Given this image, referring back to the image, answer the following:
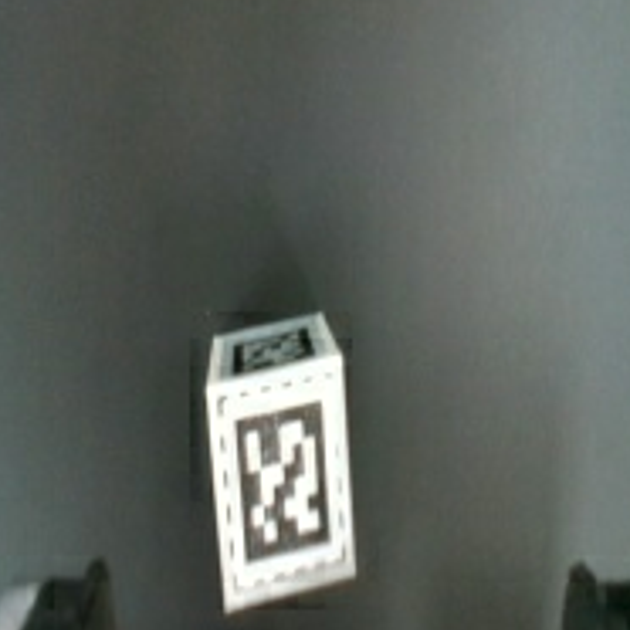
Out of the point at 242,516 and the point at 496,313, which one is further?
the point at 496,313

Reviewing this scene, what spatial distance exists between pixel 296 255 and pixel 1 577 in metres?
0.094

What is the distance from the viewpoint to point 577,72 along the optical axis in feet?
0.496

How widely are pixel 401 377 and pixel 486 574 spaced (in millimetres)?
45

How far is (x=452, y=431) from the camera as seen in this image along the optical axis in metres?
0.157

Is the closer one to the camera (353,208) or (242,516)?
(242,516)

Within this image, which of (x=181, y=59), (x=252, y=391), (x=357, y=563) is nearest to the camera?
(x=252, y=391)

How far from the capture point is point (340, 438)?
0.120 meters

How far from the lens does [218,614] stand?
0.153 m

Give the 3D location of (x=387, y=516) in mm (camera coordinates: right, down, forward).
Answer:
(21, 33, 157)

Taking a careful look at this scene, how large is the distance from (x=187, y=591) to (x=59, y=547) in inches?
1.40

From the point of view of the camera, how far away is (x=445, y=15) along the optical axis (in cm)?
14.5

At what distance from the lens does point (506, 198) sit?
0.152 metres

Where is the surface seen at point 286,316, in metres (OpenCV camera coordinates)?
(-0.008, 0.000, 0.147)

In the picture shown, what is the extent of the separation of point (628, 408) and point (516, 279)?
1.71 inches

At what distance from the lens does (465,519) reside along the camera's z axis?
160mm

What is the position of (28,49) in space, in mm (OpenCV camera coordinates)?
(-71, -37, 132)

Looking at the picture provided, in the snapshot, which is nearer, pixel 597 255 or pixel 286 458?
pixel 286 458

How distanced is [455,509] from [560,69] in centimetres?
7.6

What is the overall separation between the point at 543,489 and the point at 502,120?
0.063 m

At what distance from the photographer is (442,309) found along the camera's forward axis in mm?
153

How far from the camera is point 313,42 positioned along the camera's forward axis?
0.141 meters

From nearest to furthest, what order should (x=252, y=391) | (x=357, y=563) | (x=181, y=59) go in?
(x=252, y=391)
(x=181, y=59)
(x=357, y=563)
